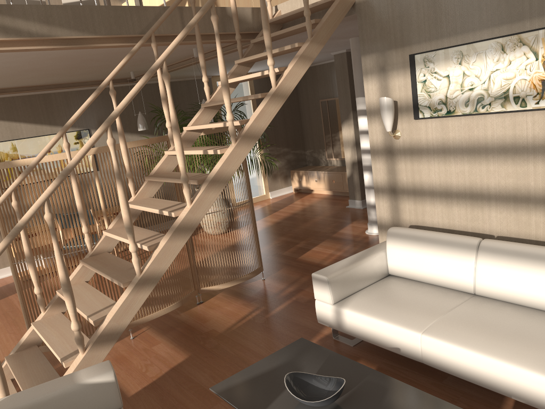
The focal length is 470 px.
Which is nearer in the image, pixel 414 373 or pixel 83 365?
pixel 83 365

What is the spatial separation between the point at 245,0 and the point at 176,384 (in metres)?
4.40

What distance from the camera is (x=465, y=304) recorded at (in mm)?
2938

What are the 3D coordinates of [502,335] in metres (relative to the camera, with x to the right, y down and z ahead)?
(1.23, 0.70, 2.54)

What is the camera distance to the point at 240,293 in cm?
469

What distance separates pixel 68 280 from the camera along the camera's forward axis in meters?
2.63

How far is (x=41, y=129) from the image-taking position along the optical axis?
21.7ft

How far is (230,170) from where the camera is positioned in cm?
322

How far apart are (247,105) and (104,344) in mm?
6585

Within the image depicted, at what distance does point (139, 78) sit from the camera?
23.5 feet

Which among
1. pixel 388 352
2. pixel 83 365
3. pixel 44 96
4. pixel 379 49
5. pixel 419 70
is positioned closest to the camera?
pixel 83 365

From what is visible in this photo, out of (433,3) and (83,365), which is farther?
(433,3)

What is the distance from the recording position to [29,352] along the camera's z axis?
3.30 metres

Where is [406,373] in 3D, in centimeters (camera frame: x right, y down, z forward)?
(85, 107, 300)

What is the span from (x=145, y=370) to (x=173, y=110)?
75.8 inches

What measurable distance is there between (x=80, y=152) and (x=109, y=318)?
0.98 meters

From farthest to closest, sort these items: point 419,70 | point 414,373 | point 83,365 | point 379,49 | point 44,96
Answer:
point 44,96, point 379,49, point 419,70, point 414,373, point 83,365

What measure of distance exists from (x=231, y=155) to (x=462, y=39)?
1771 mm

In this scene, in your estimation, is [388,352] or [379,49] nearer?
[388,352]

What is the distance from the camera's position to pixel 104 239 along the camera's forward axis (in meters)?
3.66

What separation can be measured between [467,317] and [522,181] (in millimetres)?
1041

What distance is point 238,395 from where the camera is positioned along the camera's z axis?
251cm

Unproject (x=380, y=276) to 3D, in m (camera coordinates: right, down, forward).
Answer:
(0.81, 0.54, 3.55)
